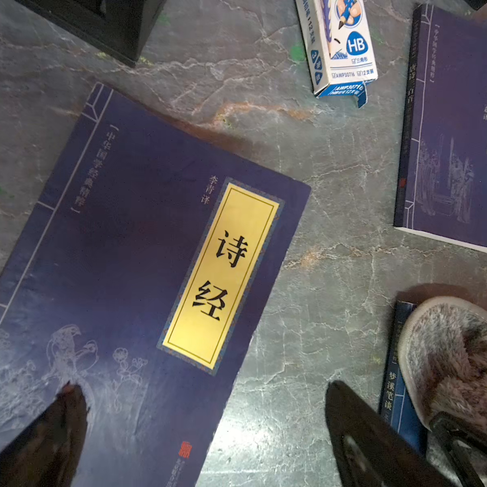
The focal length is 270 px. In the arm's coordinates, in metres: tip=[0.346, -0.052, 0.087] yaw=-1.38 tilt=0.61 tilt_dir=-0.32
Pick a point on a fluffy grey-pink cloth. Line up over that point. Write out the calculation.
Fluffy grey-pink cloth: at (460, 358)
Spot straight below the gripper: (174, 349)
Gap right in the image ≈ 0.230 m
Gap up in the image ≈ -0.030 m
Image right, in the arm's axes = (cos(yaw), sin(yaw)) = (cos(-1.38), sin(-1.38)) = (0.190, -0.982)
Image up, in the arm's axes = (-sin(yaw), cos(yaw)) = (0.982, 0.190)
Move = gap right * image right + gap up * image up = 0.230 * (0.190, -0.982) + (-0.030) * (0.982, 0.190) = (0.014, -0.232) m
Target = tip + move = (0.346, -0.052) + (0.014, -0.232) = (0.360, -0.284) m
Distance to move = sqrt(0.014^2 + (-0.232)^2) = 0.232 m
Lined up already (within 0.02 m)? 0.232 >= 0.02, so no
